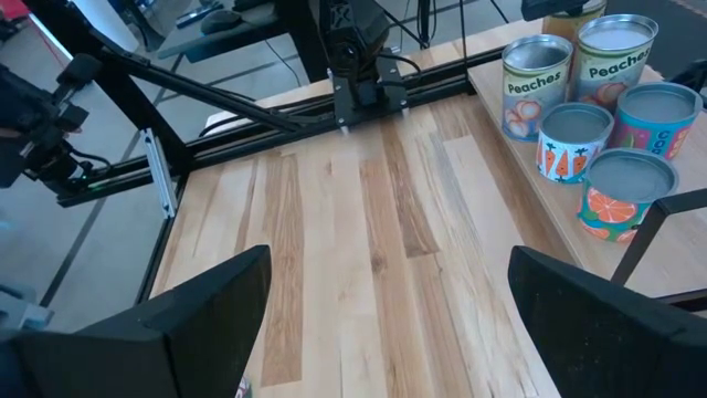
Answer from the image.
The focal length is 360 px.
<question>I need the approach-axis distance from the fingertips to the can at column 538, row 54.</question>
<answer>Around 0.317 meters.</answer>
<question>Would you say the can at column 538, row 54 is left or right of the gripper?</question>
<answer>Right.</answer>
